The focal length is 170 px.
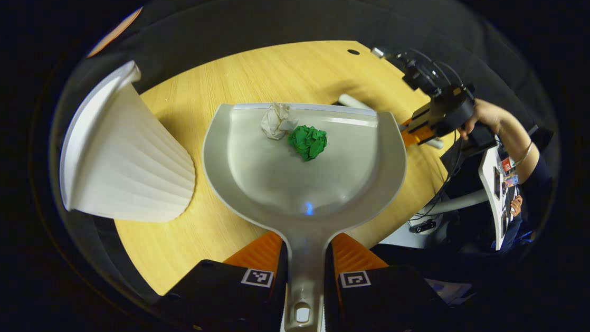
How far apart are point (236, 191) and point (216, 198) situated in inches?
5.73

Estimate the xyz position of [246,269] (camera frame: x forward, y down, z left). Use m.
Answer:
(0.072, 0.063, 0.027)

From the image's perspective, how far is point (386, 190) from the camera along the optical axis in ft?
0.438

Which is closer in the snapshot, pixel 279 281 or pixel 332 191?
pixel 279 281

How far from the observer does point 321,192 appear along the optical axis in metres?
0.162

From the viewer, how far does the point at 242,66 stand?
1.332ft

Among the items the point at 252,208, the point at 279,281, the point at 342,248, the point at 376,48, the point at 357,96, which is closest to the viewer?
the point at 279,281

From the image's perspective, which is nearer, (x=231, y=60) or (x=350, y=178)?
(x=350, y=178)

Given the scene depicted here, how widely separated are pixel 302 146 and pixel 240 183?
7.5 cm

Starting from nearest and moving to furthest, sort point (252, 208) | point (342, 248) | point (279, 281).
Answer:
point (279, 281) < point (342, 248) < point (252, 208)

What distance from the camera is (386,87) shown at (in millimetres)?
427

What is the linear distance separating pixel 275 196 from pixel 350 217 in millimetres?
74

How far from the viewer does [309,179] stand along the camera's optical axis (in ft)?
0.552

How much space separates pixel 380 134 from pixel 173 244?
15.33 inches

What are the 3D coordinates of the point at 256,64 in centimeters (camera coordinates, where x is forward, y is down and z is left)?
(41.3, -34.6, 12.0)

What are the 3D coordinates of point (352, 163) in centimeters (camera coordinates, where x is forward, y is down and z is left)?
(16.9, -0.2, -6.0)

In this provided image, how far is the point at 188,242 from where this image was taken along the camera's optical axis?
227 millimetres

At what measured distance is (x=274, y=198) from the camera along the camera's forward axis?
16.0 cm

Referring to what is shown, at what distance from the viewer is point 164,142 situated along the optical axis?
17.6cm

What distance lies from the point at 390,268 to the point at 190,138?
1.263ft

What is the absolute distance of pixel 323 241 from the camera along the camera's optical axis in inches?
4.36

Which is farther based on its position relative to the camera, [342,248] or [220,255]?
[220,255]

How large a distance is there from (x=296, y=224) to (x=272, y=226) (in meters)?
0.021
